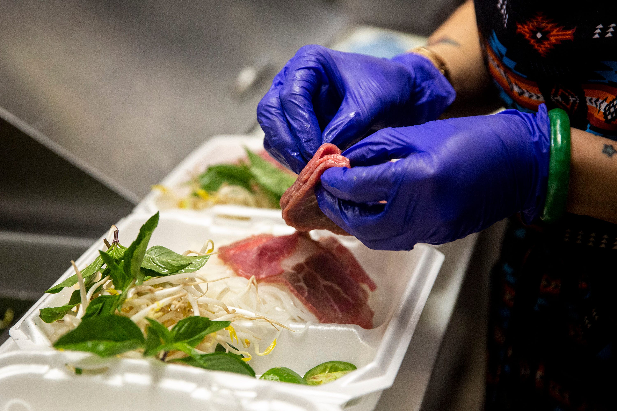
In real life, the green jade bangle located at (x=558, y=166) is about 6.6 cm long.
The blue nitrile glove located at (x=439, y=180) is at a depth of 31.0 cm.
